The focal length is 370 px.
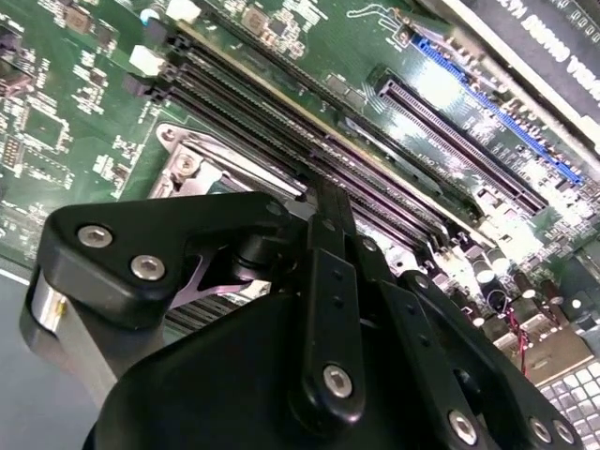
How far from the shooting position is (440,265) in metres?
0.171

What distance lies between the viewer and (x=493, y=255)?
0.180 m

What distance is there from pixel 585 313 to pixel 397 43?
0.158 metres

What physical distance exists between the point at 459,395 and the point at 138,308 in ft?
0.217

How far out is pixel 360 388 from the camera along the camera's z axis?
0.216 feet

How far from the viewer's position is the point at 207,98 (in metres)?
0.145

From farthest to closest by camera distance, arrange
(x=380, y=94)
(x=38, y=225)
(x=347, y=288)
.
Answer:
(x=38, y=225) > (x=380, y=94) > (x=347, y=288)

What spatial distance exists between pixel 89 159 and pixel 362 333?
14.3 centimetres

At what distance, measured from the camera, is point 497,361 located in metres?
0.097

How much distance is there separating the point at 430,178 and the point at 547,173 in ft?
0.179

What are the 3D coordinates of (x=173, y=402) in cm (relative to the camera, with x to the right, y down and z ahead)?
(-1.9, 2.8, 5.6)

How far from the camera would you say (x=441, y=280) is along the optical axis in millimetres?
172

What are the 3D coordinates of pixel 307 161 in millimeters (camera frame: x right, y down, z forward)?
(3, -26, 158)

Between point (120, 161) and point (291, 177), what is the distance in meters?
0.077

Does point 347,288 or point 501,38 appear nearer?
point 501,38

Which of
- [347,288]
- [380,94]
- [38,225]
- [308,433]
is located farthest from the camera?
[38,225]

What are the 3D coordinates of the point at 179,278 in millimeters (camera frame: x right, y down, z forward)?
(-25, 12, 77)

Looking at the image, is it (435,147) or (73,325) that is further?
(435,147)

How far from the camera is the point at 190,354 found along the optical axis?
65 millimetres

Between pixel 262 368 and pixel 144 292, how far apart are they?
0.026m

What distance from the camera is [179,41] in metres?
0.122

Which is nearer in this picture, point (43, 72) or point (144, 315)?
point (144, 315)

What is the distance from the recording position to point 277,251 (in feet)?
0.365
